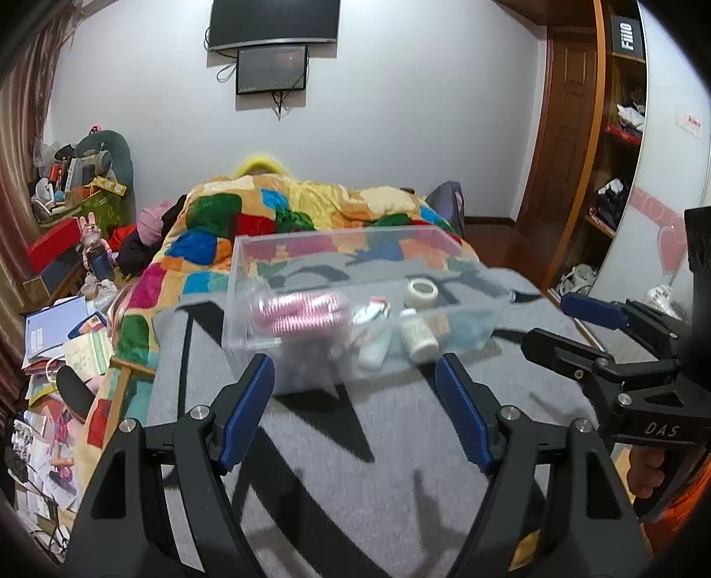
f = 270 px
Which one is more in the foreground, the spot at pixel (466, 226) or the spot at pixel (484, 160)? the spot at pixel (484, 160)
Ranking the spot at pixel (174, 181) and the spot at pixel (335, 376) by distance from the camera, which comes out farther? the spot at pixel (174, 181)
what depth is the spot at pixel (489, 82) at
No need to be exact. 5 ft
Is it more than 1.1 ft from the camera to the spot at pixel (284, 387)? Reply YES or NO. NO
